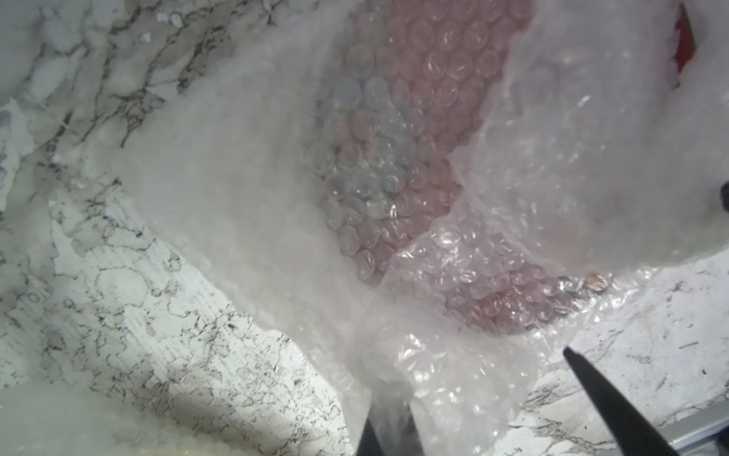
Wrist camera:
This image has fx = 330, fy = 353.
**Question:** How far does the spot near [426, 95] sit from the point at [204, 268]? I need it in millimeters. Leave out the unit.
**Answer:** 128

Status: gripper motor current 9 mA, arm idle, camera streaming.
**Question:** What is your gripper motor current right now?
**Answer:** My gripper motor current is 9 mA.

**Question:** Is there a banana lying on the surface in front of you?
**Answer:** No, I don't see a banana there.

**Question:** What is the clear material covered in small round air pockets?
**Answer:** It is bubble wrap.

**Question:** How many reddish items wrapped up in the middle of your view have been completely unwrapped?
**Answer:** None.

